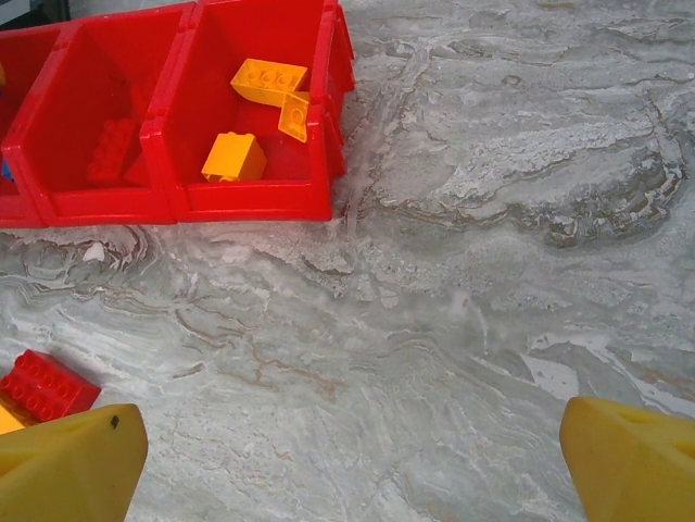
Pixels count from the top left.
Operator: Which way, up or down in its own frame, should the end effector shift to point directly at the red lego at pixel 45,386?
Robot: down
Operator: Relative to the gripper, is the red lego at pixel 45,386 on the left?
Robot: yes
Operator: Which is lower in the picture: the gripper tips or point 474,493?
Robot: point 474,493
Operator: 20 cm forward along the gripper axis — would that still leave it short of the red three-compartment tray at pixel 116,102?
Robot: yes
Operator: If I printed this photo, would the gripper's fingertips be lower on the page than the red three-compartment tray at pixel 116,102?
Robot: yes
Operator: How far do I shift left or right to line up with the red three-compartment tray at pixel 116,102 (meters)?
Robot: 0.220 m to the left
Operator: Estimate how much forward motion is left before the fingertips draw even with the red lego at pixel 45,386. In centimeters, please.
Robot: 15.9 cm
